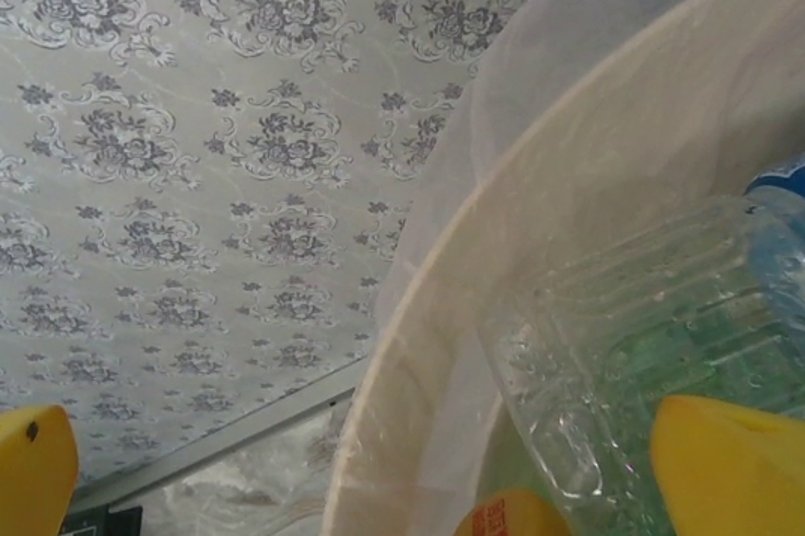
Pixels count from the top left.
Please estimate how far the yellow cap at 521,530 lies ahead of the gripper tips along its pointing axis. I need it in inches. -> 0.8 inches
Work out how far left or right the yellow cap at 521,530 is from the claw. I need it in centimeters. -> 3.7 centimeters right
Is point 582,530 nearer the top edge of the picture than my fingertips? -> no
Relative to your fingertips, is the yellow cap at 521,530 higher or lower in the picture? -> lower
